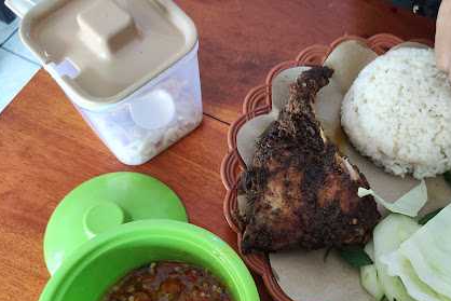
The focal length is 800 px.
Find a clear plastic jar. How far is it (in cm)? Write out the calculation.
Location: (151, 113)
Endpoints: (107, 146), (199, 80)
Size in the image = √((199 - 107)² + (146 - 80)²) = 113 px
Actual size ≈ 8.3 cm
Depth = focal length × actual size / size in the image = 800 × 8.3 / 113 = 58.8 cm
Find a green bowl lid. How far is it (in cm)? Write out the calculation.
Location: (106, 210)
Endpoints: (44, 235), (167, 187)
Size in the image = √((167 - 44)² + (235 - 187)²) = 132 px
Actual size ≈ 9.5 cm
Depth = focal length × actual size / size in the image = 800 × 9.5 / 132 = 57.6 cm
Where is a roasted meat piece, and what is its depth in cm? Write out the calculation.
Location: (302, 181)
Endpoints: (298, 78), (306, 248)
Size in the image = √((306 - 298)² + (248 - 78)²) = 170 px
Actual size ≈ 11.7 cm
Depth = focal length × actual size / size in the image = 800 × 11.7 / 170 = 55.1 cm
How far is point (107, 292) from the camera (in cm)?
50.0
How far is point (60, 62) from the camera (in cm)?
54.0
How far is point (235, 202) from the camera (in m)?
0.561
